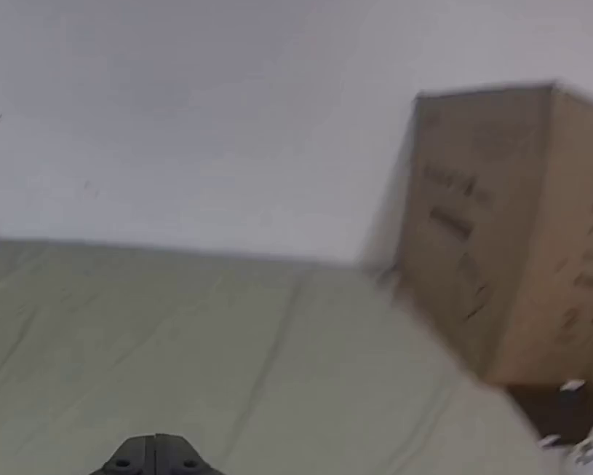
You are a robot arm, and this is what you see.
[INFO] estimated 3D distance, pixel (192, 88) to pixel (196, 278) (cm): 53
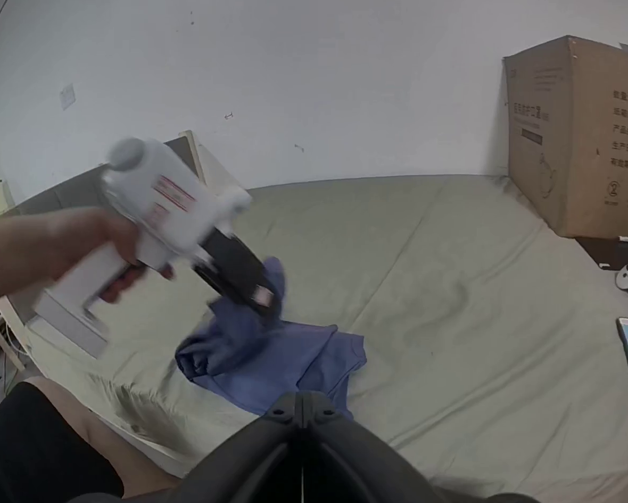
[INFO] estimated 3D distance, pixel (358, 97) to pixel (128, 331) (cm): 120
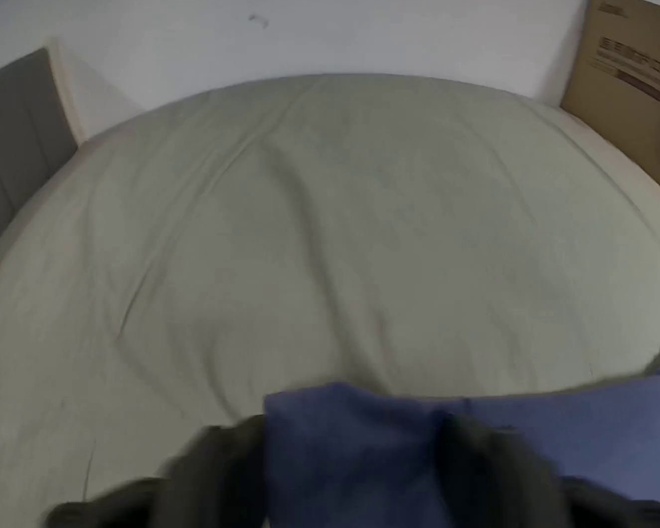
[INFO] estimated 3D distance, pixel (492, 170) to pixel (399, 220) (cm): 15
